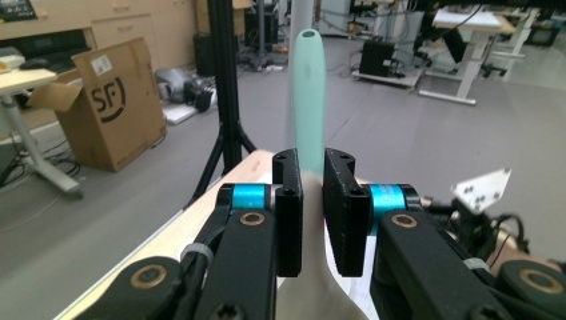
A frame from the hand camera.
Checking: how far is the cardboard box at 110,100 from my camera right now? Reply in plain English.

About 1.56 m from the camera.

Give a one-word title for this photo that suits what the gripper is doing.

Grasping

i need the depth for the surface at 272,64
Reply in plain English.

Depth: 3.69 m.

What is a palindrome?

A palindrome is a word or phrase that reads the same forwards and backwards.

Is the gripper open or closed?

Closed around an object

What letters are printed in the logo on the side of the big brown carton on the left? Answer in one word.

SF

